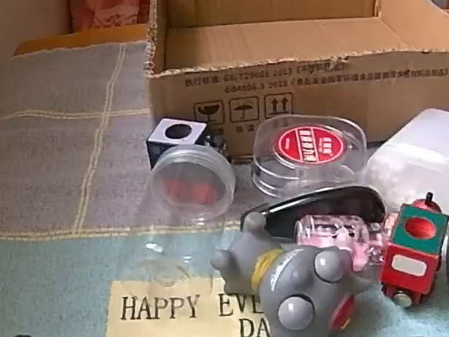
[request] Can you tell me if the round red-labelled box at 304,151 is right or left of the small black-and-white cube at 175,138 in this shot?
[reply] Right.
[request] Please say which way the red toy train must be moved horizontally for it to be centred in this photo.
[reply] Left.
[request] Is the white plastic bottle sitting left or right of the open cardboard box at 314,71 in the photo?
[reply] Right.
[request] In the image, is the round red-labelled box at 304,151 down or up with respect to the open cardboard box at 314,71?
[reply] Down.
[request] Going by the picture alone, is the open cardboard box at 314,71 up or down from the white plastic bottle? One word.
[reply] Up.
